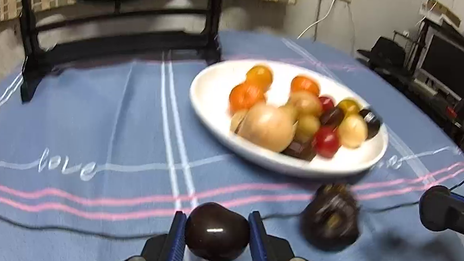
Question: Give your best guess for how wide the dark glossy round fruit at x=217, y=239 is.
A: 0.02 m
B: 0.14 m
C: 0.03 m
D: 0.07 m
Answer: C: 0.03 m

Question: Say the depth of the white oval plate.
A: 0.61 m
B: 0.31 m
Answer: B: 0.31 m

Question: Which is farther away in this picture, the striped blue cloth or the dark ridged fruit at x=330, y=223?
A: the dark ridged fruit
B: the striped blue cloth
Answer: B: the striped blue cloth

